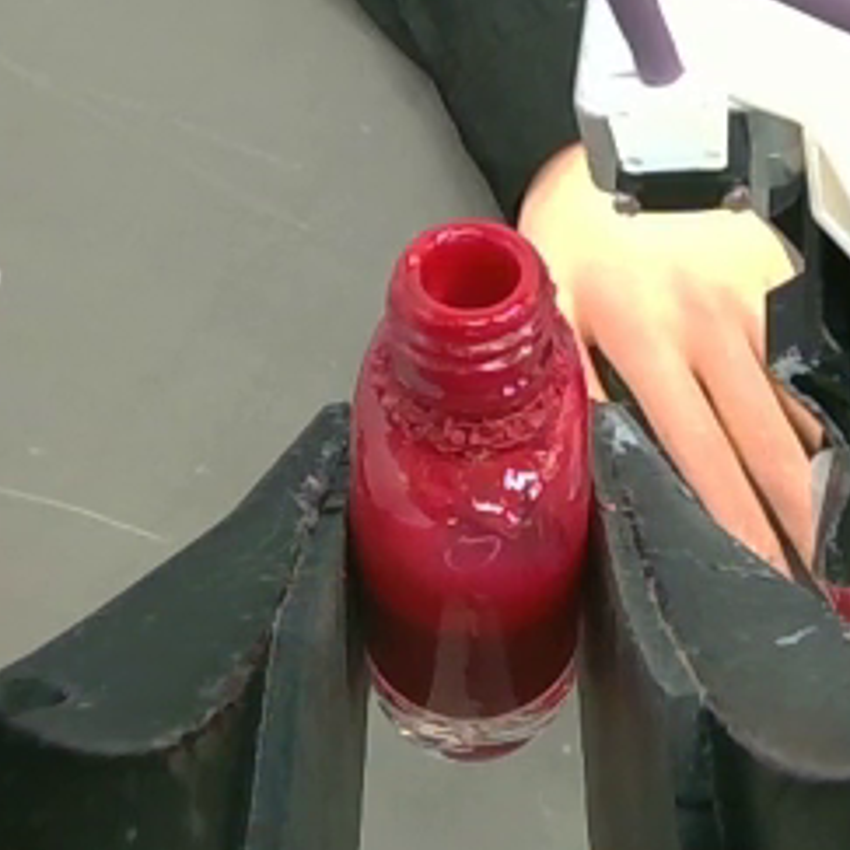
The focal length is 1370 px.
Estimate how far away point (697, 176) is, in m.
0.245
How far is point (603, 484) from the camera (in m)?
0.120
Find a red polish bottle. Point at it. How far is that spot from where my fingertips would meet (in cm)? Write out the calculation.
Where the fingertips would meet: at (474, 437), depth ≈ 14.9 cm
Red polish bottle: at (466, 501), depth ≈ 10.2 cm
Ahead = object depth - fingertip depth = 10.2 - 14.9 = -4.7 cm
Right of the fingertips ≈ -0.1 cm
Down from the fingertips ≈ -0.1 cm
Total distance = sqrt(ahead^2 + right^2 + down^2) = sqrt((-4.7)^2 + (-0.1)^2 + (-0.1)^2) = 4.7 cm
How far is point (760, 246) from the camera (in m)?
0.431
